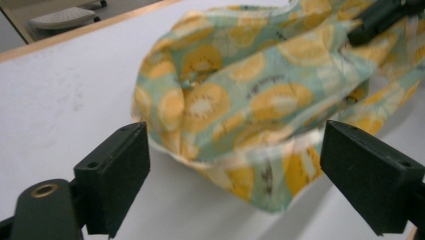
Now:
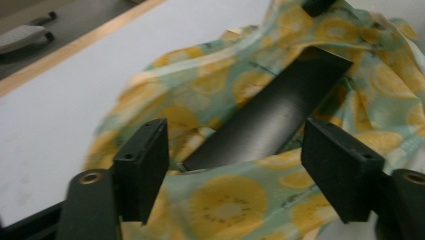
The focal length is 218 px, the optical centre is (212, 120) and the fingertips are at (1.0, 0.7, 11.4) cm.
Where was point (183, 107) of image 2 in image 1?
[217, 50]
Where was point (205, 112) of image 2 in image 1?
[230, 59]
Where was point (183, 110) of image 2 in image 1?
[216, 52]
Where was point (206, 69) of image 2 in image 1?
[244, 22]
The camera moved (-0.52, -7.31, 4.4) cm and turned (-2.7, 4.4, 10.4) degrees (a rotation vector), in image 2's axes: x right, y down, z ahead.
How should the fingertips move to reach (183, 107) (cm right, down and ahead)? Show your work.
Same point in image 1: (217, 50)
Lens distortion: small
Corrected for the turn = (217, 50) rotated by (2.7, -4.4, -10.4) degrees = (186, 40)
Disparity in y = 40 − 107 = -67 px
Pixels from centre = 40 − 120 = -80 px
Depth = (focal length × move down − pixels from centre × move ahead) ÷ disparity = (218 × (-7.31) − (-80) × 4.4) ÷ (-67) = (-1593.58 − (-352)) ÷ (-67) = -1241.58 ÷ (-67) = 18.5 cm
Right of the camera = (x − centre x) × depth ÷ focal length = (183 − 212) × 18.5 ÷ 218 = -2.5 cm
Down from the camera = (y − centre y) × depth ÷ focal length = (107 − 120) × 18.5 ÷ 218 = -1.1 cm
Offset = (right, down, depth) − fingertips = (-2.5, -1.1, 18.5) − (1.0, 0.7, 11.4) = (-3.5, -1.8, 7.1) cm
Between the fingers? no
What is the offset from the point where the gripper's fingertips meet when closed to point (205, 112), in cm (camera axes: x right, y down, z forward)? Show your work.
Same point in image 1: (230, 59)
Lens distortion: small
Corrected for the turn = (230, 59) rotated by (2.7, -4.4, -10.4) degrees = (201, 47)
Disparity in y = 47 − 112 = -65 px
Pixels from centre = 47 − 120 = -73 px
Depth = (focal length × move down − pixels from centre × move ahead) ÷ disparity = (218 × (-7.31) − (-73) × 4.4) ÷ (-65) = (-1593.58 − (-321.2)) ÷ (-65) = -1272.38 ÷ (-65) = 19.6 cm
Right of the camera = (x − centre x) × depth ÷ focal length = (205 − 212) × 19.6 ÷ 218 = -0.6 cm
Down from the camera = (y − centre y) × depth ÷ focal length = (112 − 120) × 19.6 ÷ 218 = -0.7 cm
Offset = (right, down, depth) − fingertips = (-0.6, -0.7, 19.6) − (1.0, 0.7, 11.4) = (-1.6, -1.4, 8.2) cm
Between the fingers? no
